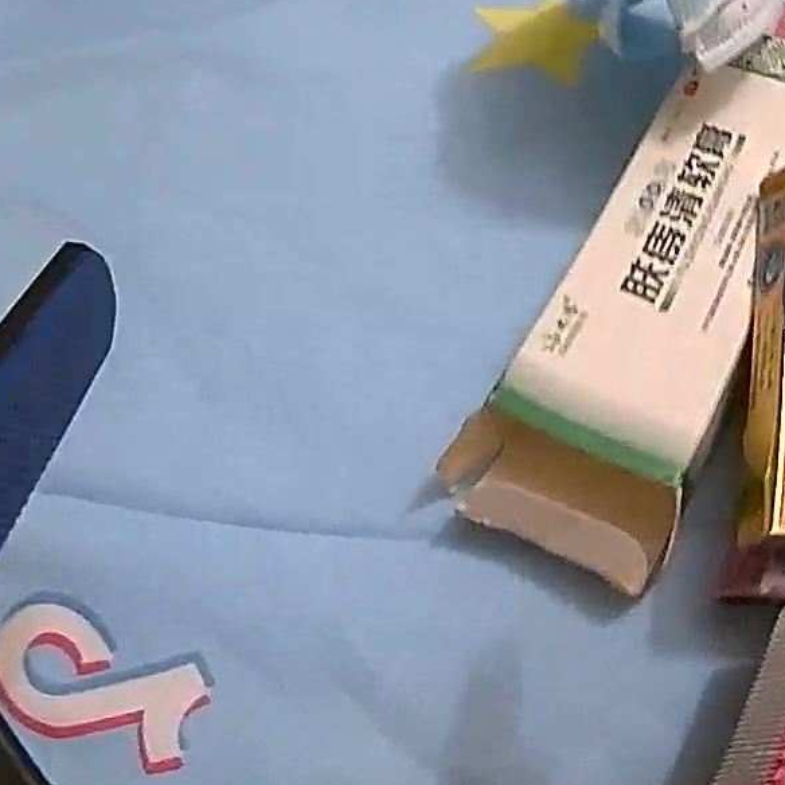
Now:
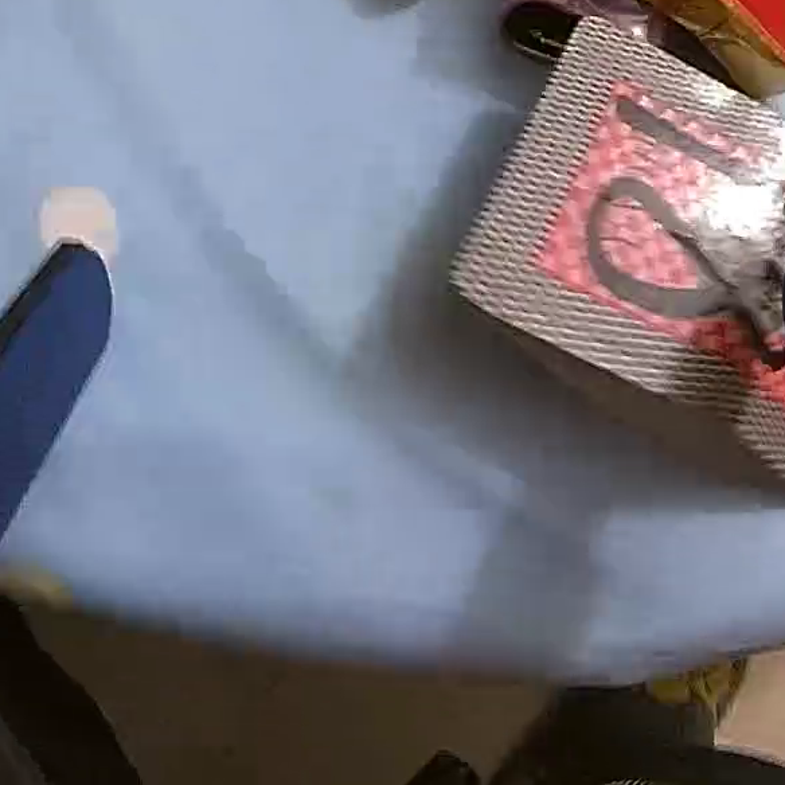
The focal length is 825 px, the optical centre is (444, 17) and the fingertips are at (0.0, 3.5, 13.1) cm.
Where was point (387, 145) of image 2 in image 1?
[637, 725]
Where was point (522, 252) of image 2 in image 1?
out of view
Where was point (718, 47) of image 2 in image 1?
out of view
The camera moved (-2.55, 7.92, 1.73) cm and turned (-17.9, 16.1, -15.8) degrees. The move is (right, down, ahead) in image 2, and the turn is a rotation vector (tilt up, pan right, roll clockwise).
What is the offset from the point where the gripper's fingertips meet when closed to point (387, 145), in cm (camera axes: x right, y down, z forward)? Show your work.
Match in image 1: (637, 725)
Lens distortion: too large to triangulate
Depth ≈ 14.1 cm
Right of the camera = (x - centre x) × depth / focal length = (387 - 444) × 14.1 / 825 = -1.0 cm
Down from the camera = (y - centre y) × depth / focal length = (145 - 17) × 14.1 / 825 = 2.2 cm
From the fingertips = (right, down, depth) - fingertips = (-1.0, 2.2, 14.1) - (0.0, 3.5, 13.1) = (-1.0, -1.3, 1.0) cm
Between the fingers? maybe
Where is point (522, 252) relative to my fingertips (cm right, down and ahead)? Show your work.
Match in image 1: out of view, so can't triangulate
Depth ≈ 11.5 cm
Right of the camera = (x - centre x) × depth / focal length = (522 - 444) × 11.5 / 825 = 1.1 cm
Down from the camera = (y - centre y) × depth / focal length = (252 - 17) × 11.5 / 825 = 3.3 cm
From the fingertips = (right, down, depth) - fingertips = (1.1, 3.3, 11.5) - (0.0, 3.5, 13.1) = (1.1, -0.2, -1.6) cm
Between the fingers? yes
